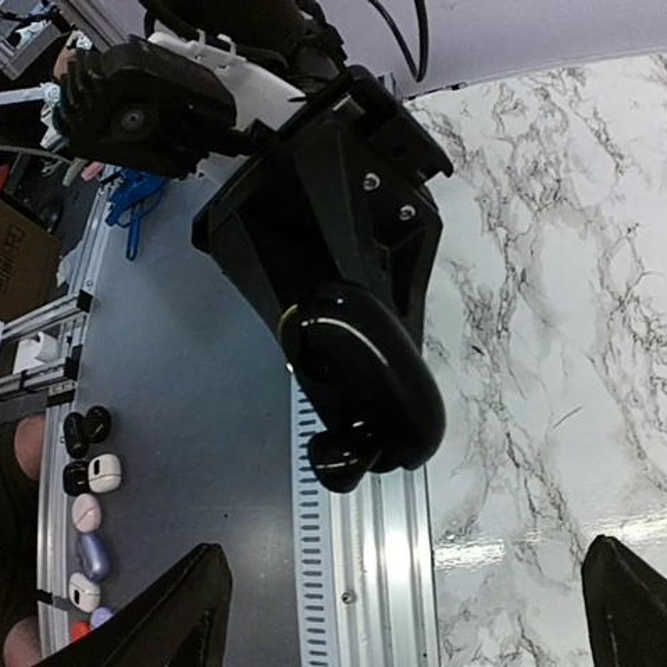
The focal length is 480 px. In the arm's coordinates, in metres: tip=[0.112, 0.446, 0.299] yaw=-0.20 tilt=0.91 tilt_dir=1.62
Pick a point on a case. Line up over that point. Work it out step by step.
Case: at (367, 377)
Going straight down, the gripper lands at: (518, 538)
Offset right in the image: about -0.008 m
Offset up in the image: about 0.044 m
Image right, in the arm's axes = (cos(yaw), sin(yaw)) = (cos(-0.20), sin(-0.20)) = (0.980, -0.199)
Image up, in the arm's axes = (-sin(yaw), cos(yaw)) = (0.199, 0.980)
Move = offset right * image right + offset up * image up = -0.008 * (0.980, -0.199) + 0.044 * (0.199, 0.980) = (0.001, 0.045) m
Goal = tip + move = (0.112, 0.446) + (0.001, 0.045) = (0.113, 0.491) m
Distance to move = sqrt(0.001^2 + 0.045^2) = 0.045 m
Lined up before moving (within 0.02 m)? 0.045 >= 0.02, so no
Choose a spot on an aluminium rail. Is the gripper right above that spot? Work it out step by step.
Aluminium rail: at (375, 557)
Going straight down, the gripper lands at: (518, 538)
Offset right in the image: about -0.120 m
Offset up in the image: about -0.013 m
Image right, in the arm's axes = (cos(yaw), sin(yaw)) = (cos(-0.20), sin(-0.20)) = (0.980, -0.199)
Image up, in the arm's axes = (-sin(yaw), cos(yaw)) = (0.199, 0.980)
Move = offset right * image right + offset up * image up = -0.120 * (0.980, -0.199) + (-0.013) * (0.199, 0.980) = (-0.120, 0.011) m
Goal = tip + move = (0.112, 0.446) + (-0.120, 0.011) = (-0.008, 0.457) m
Distance to move = sqrt((-0.120)^2 + 0.011^2) = 0.121 m
Lined up (within 0.02 m)? 0.121 >= 0.02, so no
